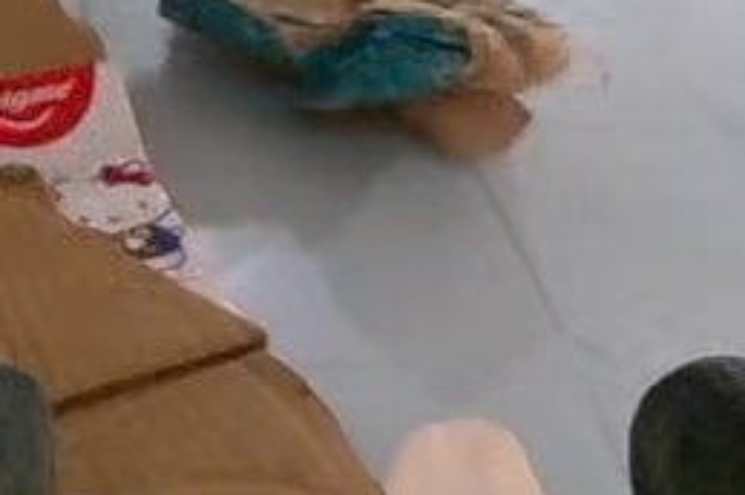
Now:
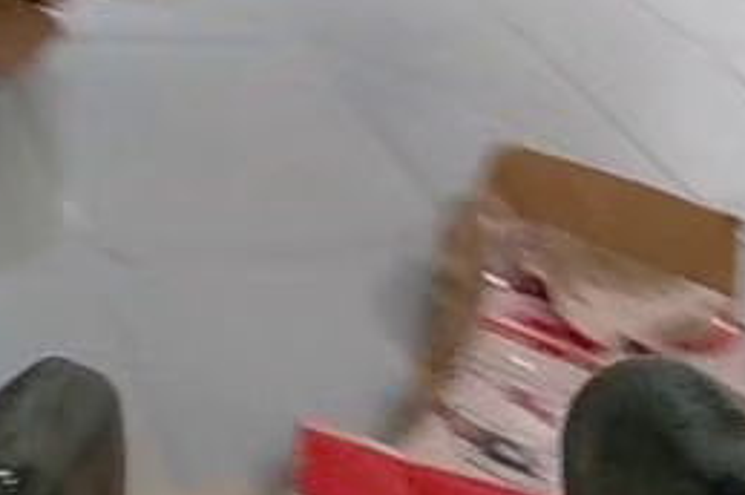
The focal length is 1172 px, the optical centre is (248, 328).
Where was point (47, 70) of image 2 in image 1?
[507, 155]
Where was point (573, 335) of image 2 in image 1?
out of view
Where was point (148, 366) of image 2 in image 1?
hidden
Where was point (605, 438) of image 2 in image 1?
on the gripper
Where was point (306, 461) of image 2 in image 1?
out of view
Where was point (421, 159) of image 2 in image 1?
out of view
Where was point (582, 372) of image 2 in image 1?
out of view
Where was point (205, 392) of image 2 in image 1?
out of view
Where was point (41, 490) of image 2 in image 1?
on the gripper
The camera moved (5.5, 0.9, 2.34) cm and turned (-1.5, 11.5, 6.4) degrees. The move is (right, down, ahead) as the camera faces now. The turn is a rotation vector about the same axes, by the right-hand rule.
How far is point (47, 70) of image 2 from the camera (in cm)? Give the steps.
Same point in image 1: (507, 155)
Lens distortion: small
With the camera's turn undone = (507, 155) rotated by (1.5, -11.5, -6.4) degrees = (247, 113)
Shift in x = 247 − 47 = 200 px
Pixels from centre = 247 − 248 = -1 px
Depth = (focal length × move right − pixels from centre × move ahead) ÷ shift = (1172 × 5.5 − (-1) × 2.34) ÷ 200 = (6446 − (-2.34)) ÷ 200 = 6448.34 ÷ 200 = 32.2 cm
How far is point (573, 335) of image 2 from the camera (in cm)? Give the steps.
Same point in image 1: out of view, so can't triangulate
Depth ≈ 26.8 cm
